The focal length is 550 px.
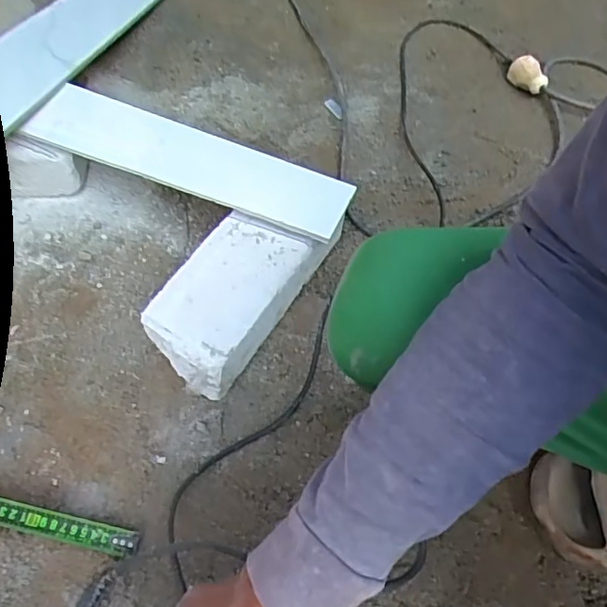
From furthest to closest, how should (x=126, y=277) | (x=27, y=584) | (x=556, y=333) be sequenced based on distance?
(x=126, y=277)
(x=27, y=584)
(x=556, y=333)

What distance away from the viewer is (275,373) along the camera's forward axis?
0.63m

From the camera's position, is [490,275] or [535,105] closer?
[490,275]

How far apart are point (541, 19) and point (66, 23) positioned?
0.92 m

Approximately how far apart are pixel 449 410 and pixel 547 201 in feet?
0.37

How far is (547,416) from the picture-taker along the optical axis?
27.6 cm

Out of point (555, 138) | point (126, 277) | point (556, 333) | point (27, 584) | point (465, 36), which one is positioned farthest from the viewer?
point (465, 36)

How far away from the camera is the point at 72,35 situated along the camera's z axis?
101.9 centimetres

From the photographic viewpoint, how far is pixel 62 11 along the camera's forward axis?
0.97 meters

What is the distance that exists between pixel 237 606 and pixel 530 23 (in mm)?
1184

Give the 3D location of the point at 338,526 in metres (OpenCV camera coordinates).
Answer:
(0.017, 0.111, 0.273)

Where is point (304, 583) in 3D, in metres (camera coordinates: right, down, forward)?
(0.001, 0.137, 0.268)

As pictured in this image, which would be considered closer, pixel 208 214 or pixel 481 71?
pixel 208 214

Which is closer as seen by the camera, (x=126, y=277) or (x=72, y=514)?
(x=72, y=514)

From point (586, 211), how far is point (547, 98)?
0.82 m

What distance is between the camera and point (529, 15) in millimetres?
1117

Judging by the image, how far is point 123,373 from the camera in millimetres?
623

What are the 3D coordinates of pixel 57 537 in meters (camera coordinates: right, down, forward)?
(-0.231, 0.219, 0.514)

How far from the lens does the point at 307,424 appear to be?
0.59 metres

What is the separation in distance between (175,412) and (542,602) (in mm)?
411

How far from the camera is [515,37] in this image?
1065mm

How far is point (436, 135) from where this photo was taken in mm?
884

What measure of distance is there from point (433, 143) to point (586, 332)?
66.2 centimetres
